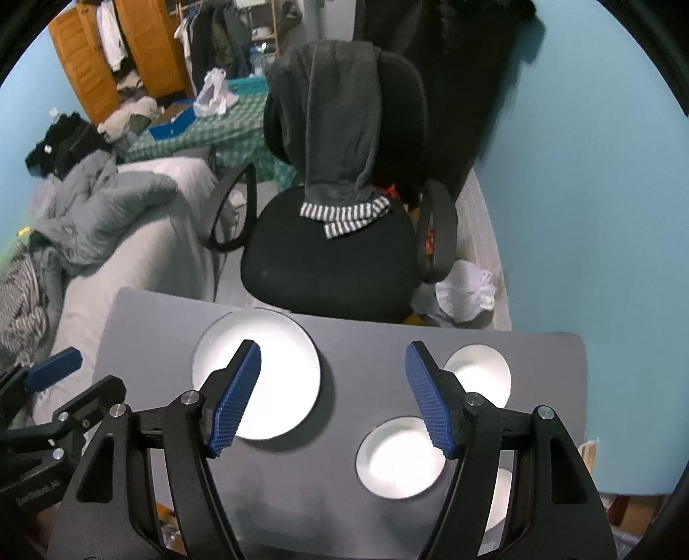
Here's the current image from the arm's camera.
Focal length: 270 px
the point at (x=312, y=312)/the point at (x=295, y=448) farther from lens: the point at (x=312, y=312)
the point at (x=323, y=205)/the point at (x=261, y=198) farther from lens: the point at (x=261, y=198)
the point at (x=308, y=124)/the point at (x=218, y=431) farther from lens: the point at (x=308, y=124)
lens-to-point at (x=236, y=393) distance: 9.6 centimetres
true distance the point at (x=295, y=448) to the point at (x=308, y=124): 68.1 centimetres
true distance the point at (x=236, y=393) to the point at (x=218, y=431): 2.2 centimetres
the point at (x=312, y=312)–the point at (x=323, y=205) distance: 29.5 centimetres
